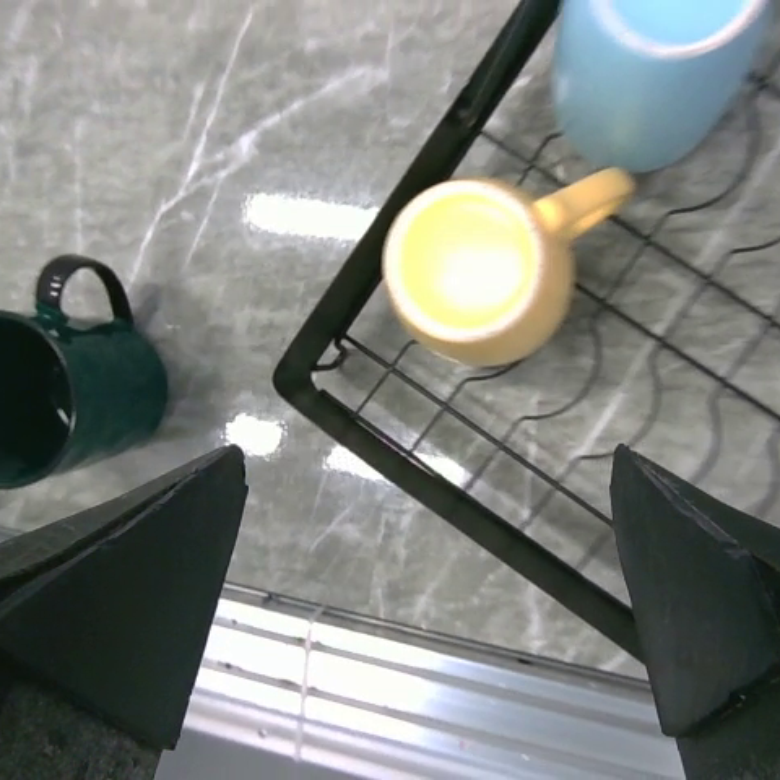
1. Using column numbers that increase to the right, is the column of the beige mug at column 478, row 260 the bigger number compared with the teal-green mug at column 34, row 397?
yes
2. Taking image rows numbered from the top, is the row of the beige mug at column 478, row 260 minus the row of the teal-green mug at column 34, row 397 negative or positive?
negative
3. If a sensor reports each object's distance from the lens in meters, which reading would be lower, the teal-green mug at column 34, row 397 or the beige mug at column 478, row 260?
the beige mug
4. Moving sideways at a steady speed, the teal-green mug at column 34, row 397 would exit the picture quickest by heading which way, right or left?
left
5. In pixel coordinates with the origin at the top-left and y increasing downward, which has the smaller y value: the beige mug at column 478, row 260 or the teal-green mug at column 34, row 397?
the beige mug
